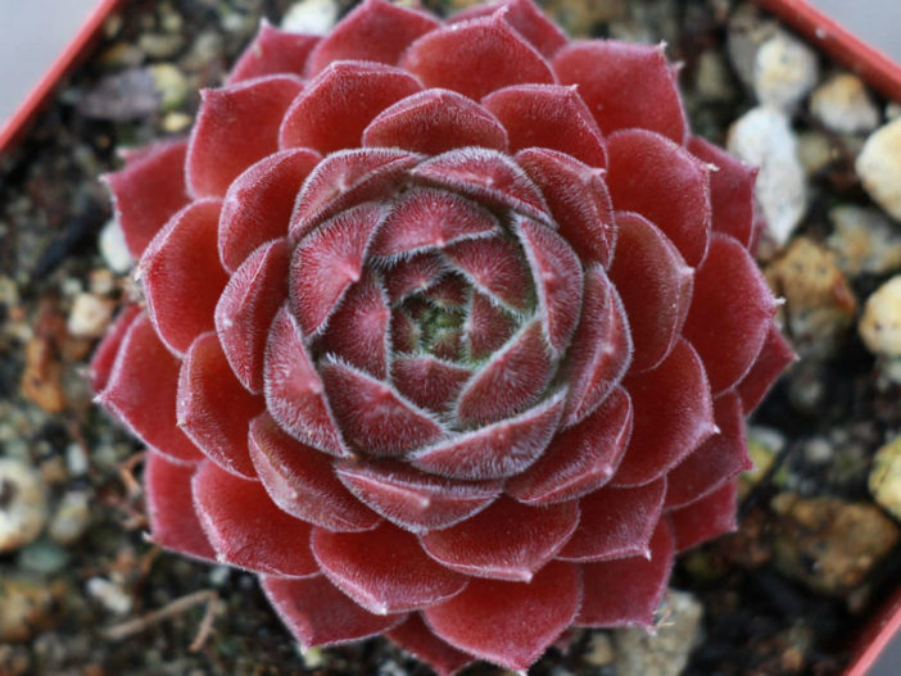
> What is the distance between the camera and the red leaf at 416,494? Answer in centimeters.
10.4
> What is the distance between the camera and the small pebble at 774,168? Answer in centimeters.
13.7
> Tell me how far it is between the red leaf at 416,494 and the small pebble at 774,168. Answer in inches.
2.2
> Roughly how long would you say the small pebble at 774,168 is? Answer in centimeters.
1.3
